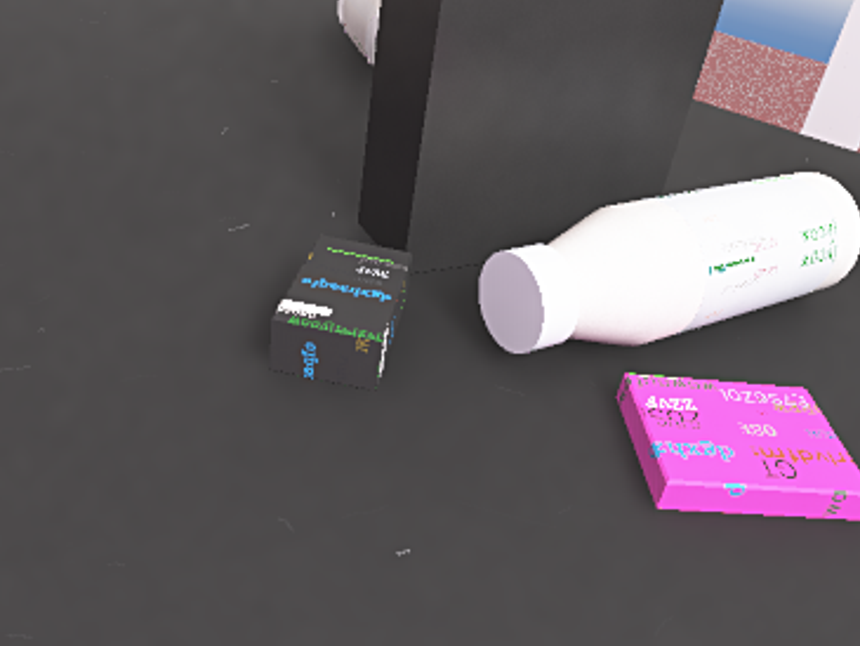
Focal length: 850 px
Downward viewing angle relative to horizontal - 33°
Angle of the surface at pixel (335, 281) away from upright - 90°
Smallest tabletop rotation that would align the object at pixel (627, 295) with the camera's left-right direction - 33°
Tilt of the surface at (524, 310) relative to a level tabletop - 90°
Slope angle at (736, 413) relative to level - 0°
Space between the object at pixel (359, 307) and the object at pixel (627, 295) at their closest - 0.02 m
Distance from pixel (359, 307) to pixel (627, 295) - 0.08 m
